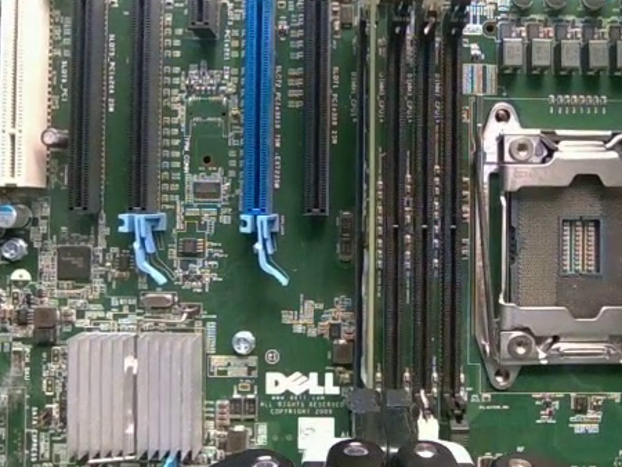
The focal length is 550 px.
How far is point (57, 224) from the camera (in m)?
0.195
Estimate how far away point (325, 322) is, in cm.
19.7
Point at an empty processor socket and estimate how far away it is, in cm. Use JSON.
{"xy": [581, 242], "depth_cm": 19.7}
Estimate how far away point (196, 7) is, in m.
0.190
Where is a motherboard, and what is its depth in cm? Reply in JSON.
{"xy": [209, 304], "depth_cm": 19.6}
